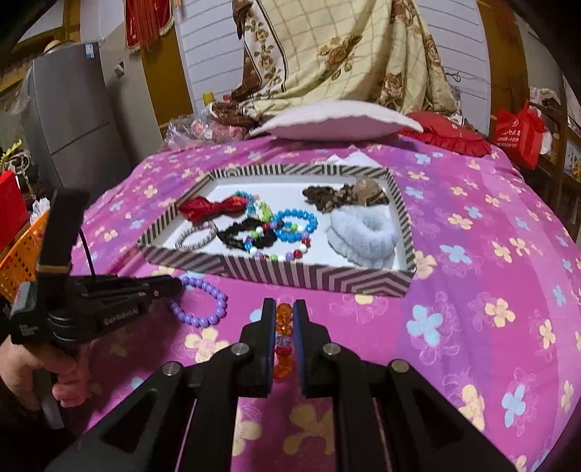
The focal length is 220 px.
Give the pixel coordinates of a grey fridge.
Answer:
(73, 119)

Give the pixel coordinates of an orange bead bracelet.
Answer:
(283, 334)

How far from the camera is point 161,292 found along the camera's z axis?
0.624 feet

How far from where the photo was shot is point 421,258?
20.4 cm

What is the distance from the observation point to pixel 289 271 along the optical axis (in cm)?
19.6

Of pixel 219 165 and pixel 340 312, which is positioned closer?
pixel 340 312

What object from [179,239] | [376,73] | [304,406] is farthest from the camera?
[376,73]

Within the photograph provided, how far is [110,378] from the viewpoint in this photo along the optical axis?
147mm

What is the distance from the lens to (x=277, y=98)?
2.700ft

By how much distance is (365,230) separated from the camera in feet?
0.62

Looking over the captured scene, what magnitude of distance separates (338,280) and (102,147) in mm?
1574

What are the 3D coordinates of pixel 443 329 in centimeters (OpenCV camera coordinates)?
(14.1, 7.0, 14.4)

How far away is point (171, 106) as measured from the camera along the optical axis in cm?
110.7

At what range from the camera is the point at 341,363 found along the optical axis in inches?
2.57

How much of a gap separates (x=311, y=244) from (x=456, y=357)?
0.640ft

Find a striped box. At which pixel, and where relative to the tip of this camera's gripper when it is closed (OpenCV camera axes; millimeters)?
[312, 275], offset (27, -13, 63)

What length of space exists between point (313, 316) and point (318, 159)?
38.8 cm

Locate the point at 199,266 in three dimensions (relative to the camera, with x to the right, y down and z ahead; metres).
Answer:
(-0.091, 0.021, 0.237)

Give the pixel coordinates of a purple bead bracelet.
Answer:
(203, 305)

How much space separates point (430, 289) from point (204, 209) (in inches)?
12.34

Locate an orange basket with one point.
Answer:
(18, 254)

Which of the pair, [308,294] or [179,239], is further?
[179,239]
